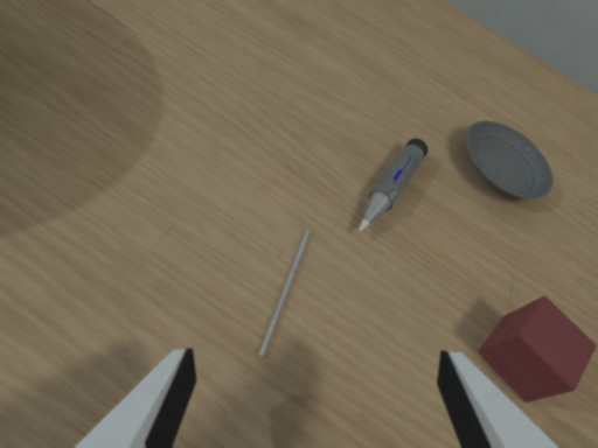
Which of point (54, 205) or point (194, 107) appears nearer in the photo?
point (54, 205)

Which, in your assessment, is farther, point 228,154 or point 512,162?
point 512,162

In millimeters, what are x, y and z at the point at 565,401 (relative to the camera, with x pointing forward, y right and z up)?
(237, 149, -100)

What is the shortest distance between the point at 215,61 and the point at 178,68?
2.9 cm

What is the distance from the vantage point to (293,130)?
0.286 m

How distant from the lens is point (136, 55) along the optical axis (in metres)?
0.279

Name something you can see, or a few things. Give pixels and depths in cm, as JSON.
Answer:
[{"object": "bowl", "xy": [508, 160], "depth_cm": 33.4}, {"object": "cube", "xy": [539, 350], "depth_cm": 20.6}, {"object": "marker", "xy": [394, 181], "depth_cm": 26.6}]

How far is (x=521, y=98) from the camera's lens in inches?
15.71

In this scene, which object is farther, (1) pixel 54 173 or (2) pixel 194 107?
(2) pixel 194 107

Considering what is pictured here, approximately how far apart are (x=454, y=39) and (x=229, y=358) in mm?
384

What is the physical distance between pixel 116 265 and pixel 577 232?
31.9 cm

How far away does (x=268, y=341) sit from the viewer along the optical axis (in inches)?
7.94

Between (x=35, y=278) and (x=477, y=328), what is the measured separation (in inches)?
9.07

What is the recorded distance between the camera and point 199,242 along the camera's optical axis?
0.221m

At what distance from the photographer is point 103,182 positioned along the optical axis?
0.732 ft

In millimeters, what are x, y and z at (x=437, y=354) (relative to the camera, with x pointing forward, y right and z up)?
(228, 75, -70)

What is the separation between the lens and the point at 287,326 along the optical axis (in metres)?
0.212

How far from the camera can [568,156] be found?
14.56 inches
